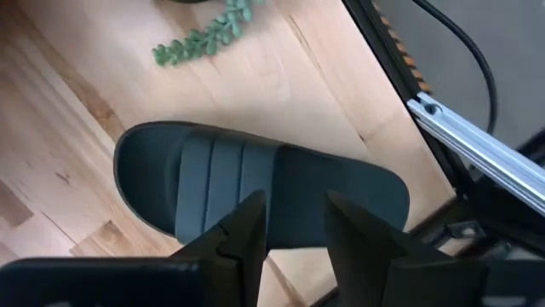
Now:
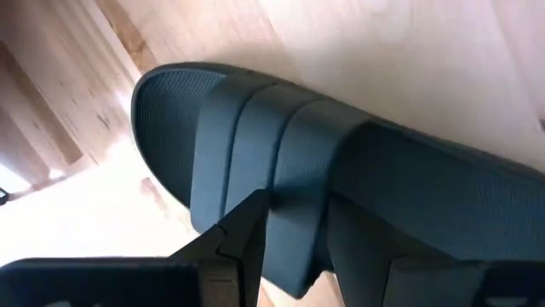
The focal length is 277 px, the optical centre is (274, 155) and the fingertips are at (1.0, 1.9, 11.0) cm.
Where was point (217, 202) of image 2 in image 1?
[198, 220]
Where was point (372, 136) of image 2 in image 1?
[285, 155]
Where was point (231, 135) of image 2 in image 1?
[208, 167]
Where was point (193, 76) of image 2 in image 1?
[165, 130]
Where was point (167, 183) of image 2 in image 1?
[144, 215]
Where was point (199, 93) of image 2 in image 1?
[169, 142]
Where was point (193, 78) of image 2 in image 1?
[165, 131]
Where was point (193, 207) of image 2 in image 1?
[179, 225]
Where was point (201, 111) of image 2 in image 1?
[180, 153]
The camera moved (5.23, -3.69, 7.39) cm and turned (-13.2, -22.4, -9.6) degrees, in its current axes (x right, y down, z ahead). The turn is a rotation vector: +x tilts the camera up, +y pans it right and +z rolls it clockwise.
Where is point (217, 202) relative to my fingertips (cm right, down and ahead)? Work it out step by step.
Same point in image 1: (198, 220)
Lens distortion: small
Corrected for the turn = (198, 220) rotated by (13.2, 22.4, 9.6) degrees = (305, 150)
Shift in x = 305 − 217 = 88 px
Pixels from centre = 305 − 274 = 31 px
Depth = (focal length × move right − pixels from centre × move ahead) ÷ shift = (277 × 5.23 − 31 × 7.39) ÷ 88 = (1448.71 − 229.09) ÷ 88 = 1219.62 ÷ 88 = 13.9 cm
Right of the camera = (x − centre x) × depth ÷ focal length = (217 − 274) × 13.9 ÷ 277 = -2.9 cm
Down from the camera = (y − centre y) × depth ÷ focal length = (202 − 155) × 13.9 ÷ 277 = 2.4 cm
Offset = (right, down, depth) − fingertips = (-2.9, 2.4, 13.9) − (1.0, 1.9, 11.0) = (-3.9, 0.5, 2.9) cm
If I closed now, would that point be between the fingertips? no
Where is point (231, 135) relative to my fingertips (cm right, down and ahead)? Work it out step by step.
Same point in image 1: (208, 167)
Lens distortion: small
Corrected for the turn = (208, 167) rotated by (13.2, 22.4, 9.6) degrees = (322, 100)
Shift in x = 322 − 231 = 91 px
Pixels from centre = 322 − 274 = 48 px
Depth = (focal length × move right − pixels from centre × move ahead) ÷ shift = (277 × 5.23 − 48 × 7.39) ÷ 91 = (1448.71 − 354.72) ÷ 91 = 1093.99 ÷ 91 = 12.0 cm
Right of the camera = (x − centre x) × depth ÷ focal length = (231 − 274) × 12.0 ÷ 277 = -1.9 cm
Down from the camera = (y − centre y) × depth ÷ focal length = (135 − 155) × 12.0 ÷ 277 = -0.9 cm
Offset = (right, down, depth) − fingertips = (-1.9, -0.9, 12.0) − (1.0, 1.9, 11.0) = (-2.9, -2.8, 1.0) cm
If I closed now, would that point be between the fingertips? no
